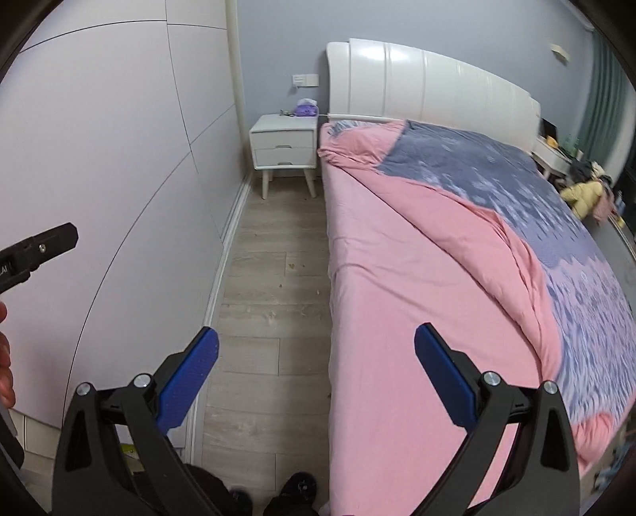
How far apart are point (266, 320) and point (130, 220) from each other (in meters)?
0.729

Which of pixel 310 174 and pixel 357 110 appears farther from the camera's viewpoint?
pixel 310 174

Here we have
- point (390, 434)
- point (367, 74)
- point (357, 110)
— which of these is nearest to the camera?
point (390, 434)

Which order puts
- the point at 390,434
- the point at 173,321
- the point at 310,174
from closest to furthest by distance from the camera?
1. the point at 390,434
2. the point at 173,321
3. the point at 310,174

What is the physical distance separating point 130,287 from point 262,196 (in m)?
1.286

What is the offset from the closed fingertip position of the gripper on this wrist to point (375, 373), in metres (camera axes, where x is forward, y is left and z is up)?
(0.339, -0.124, -0.200)

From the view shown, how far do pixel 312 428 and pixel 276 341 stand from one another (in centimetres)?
40.3

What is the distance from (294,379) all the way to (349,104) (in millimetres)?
1528

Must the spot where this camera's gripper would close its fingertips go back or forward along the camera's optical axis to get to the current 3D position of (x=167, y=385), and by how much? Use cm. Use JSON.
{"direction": "back", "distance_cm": 6.3}

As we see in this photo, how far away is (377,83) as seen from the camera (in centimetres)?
116.2

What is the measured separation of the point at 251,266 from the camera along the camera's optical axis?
1.261 meters

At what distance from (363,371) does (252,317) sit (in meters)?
0.711

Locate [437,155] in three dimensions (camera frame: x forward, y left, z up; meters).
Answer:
(1.080, -0.636, 0.560)

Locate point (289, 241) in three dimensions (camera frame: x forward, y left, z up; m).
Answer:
(1.380, 0.154, 0.115)

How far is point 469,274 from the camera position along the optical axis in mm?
643

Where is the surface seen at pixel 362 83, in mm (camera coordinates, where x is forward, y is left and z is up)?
(1171, -283, 1093)

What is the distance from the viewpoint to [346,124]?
1176 mm

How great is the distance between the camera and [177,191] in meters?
0.716

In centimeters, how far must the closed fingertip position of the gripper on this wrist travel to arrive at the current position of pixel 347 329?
44.3

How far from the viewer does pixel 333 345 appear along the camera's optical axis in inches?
22.76

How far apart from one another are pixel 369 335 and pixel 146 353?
0.602 m

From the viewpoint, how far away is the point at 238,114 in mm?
1366

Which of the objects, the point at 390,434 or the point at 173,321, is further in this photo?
the point at 173,321

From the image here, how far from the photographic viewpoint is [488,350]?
0.478 m

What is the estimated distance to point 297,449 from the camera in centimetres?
69.3

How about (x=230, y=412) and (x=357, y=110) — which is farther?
(x=357, y=110)

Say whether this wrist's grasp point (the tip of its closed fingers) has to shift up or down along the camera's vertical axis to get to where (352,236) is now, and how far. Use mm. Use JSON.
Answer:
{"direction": "up", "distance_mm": 116}
